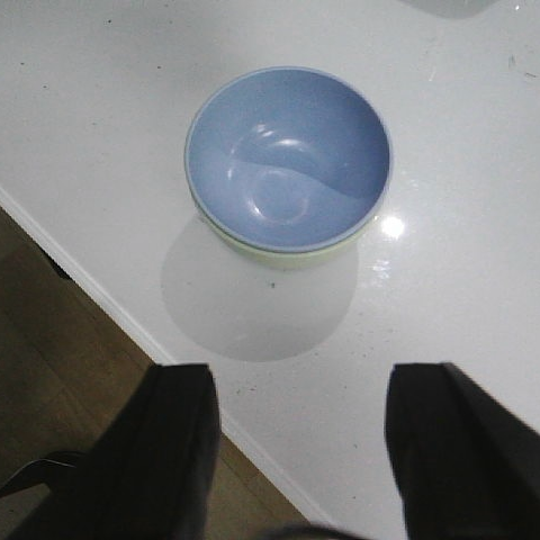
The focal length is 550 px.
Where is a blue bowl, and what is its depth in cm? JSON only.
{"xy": [288, 146], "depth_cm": 41.5}
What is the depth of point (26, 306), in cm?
114.3
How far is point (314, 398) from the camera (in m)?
0.356
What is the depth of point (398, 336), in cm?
37.7
